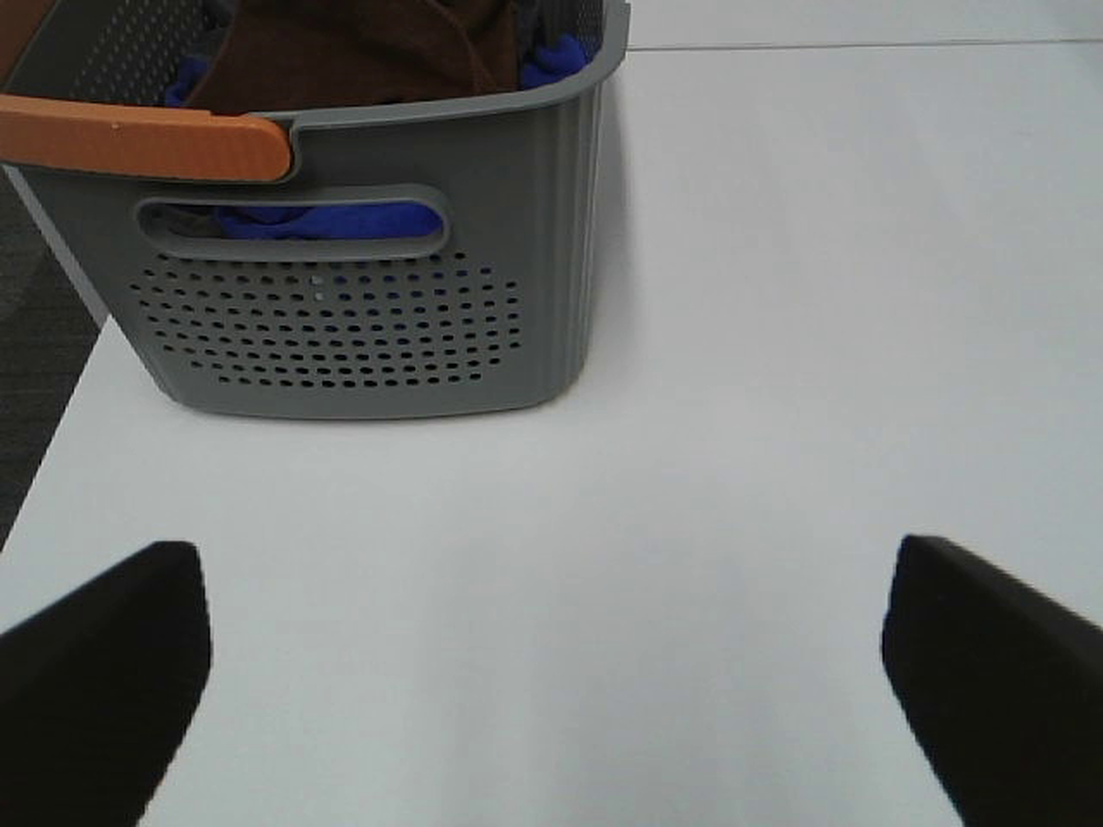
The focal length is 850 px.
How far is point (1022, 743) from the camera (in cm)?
9.2
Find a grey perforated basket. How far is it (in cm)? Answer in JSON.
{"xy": [371, 310], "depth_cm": 37.6}
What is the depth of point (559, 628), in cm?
37.0
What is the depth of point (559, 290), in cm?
38.3
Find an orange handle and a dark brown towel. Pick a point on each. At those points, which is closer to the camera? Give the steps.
Orange handle: at (138, 138), depth ≈ 30.0 cm
Dark brown towel: at (371, 52), depth ≈ 47.6 cm
Depths: 30.0 < 47.6
Closer to the camera: orange handle
